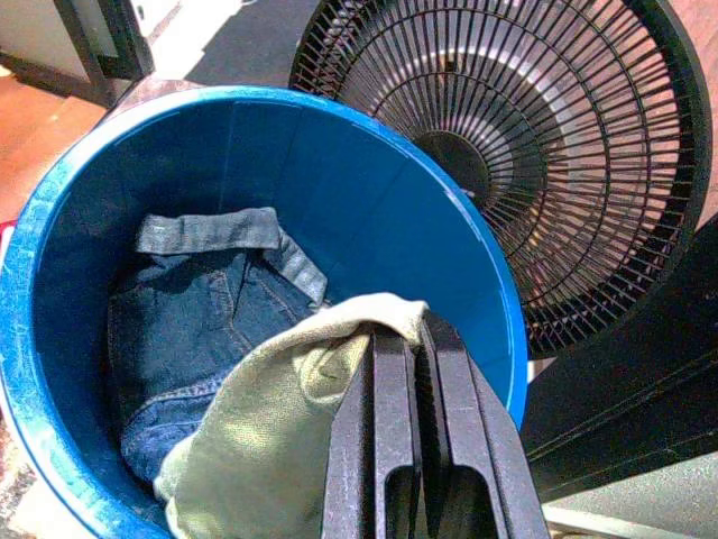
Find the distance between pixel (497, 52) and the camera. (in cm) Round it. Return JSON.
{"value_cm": 32}

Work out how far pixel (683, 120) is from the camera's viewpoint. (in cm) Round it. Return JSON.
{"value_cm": 27}

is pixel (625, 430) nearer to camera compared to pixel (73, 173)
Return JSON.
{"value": false}

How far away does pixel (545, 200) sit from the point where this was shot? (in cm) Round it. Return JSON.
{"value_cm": 36}

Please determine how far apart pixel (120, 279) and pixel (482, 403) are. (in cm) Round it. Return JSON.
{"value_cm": 34}

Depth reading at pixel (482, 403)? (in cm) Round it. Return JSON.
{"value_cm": 8}

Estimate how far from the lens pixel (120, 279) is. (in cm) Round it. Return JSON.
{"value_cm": 35}

